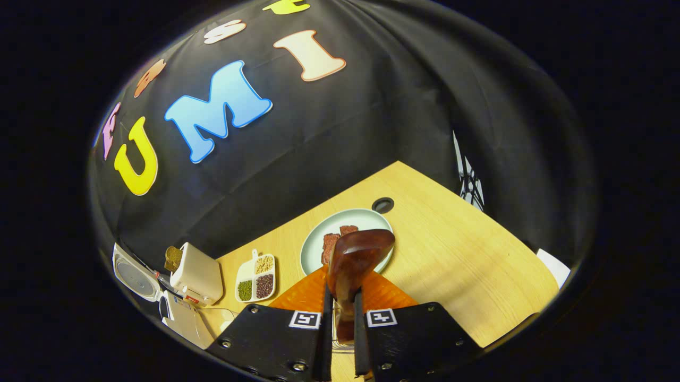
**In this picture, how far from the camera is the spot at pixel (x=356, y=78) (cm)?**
It's roughly 43.7 centimeters from the lens.

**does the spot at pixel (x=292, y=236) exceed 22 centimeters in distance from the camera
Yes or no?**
yes

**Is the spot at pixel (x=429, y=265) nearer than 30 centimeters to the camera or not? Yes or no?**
yes

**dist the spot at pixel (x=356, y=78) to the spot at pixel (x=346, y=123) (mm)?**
About 189 millimeters, straight-line.

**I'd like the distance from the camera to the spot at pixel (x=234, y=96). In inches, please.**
Depth: 14.9 inches.

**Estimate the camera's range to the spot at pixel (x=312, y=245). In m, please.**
I'd estimate 0.364 meters.

